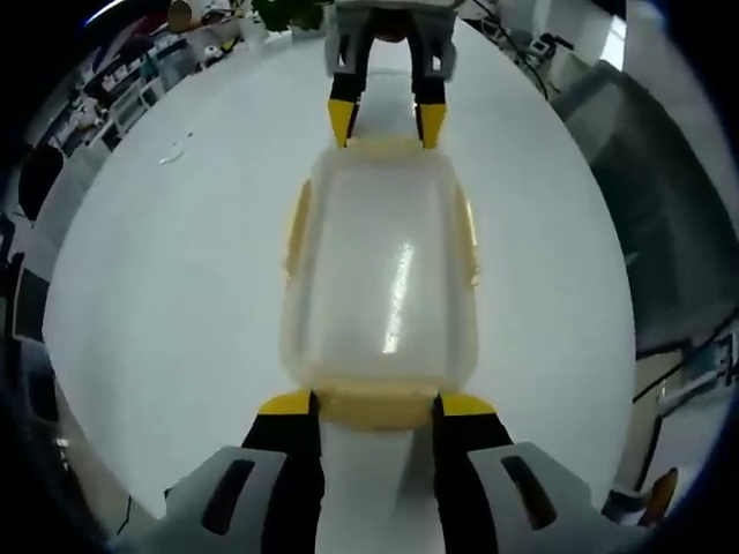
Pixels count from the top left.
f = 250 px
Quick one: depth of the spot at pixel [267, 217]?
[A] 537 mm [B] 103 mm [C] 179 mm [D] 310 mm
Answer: C
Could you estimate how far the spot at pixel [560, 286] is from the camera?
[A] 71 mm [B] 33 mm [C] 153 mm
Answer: C
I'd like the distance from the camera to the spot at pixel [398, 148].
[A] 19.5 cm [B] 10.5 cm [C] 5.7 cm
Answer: A
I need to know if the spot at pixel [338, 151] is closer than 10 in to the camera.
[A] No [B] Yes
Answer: B
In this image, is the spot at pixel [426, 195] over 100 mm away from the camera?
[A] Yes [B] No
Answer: A
